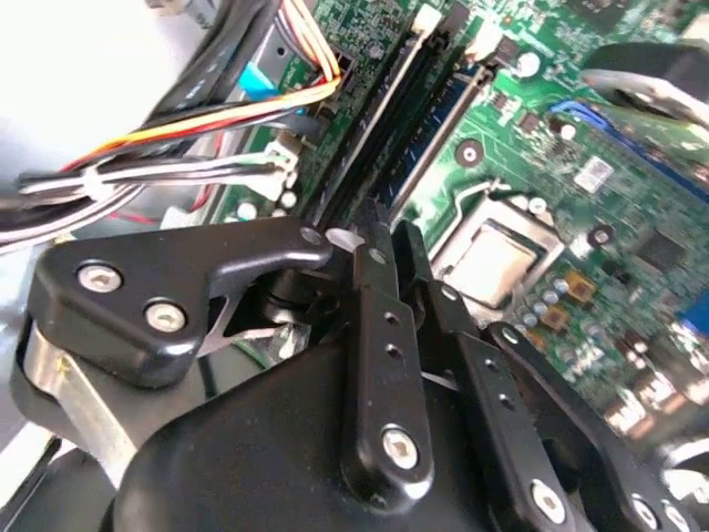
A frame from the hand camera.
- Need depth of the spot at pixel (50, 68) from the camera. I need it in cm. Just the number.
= 17.7
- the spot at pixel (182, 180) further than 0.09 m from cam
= Yes.
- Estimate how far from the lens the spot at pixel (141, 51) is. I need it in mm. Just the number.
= 178
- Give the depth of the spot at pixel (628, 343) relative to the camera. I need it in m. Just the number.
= 0.227
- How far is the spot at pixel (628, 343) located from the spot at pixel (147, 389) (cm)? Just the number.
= 23.7
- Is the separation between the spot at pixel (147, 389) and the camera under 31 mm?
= No.
